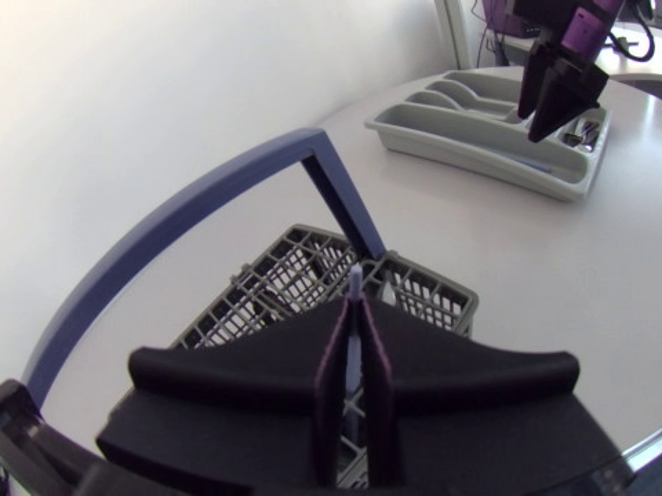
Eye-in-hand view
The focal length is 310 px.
The camera's distance to pixel 277,207 is greater than its distance to pixel 537,66 by 25.8 cm.
Of pixel 584,156 and pixel 173,334, the one sitting further away is pixel 173,334.
The distance from the camera to pixel 375,215 is 40.0 cm.
